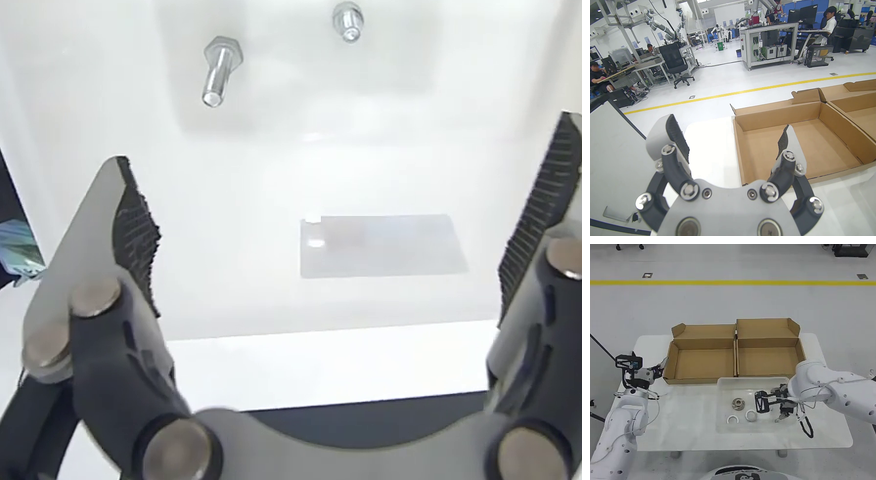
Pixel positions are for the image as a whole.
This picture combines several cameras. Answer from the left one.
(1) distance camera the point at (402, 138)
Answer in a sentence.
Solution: The depth is 223 millimetres.
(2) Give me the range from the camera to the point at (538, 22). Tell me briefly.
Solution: About 179 millimetres.
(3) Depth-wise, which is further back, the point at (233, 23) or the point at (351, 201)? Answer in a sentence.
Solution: The point at (351, 201) is deeper.
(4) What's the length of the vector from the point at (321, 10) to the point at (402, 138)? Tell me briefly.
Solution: Somewhere around 75 millimetres.
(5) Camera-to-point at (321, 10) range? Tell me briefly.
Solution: 179 millimetres.
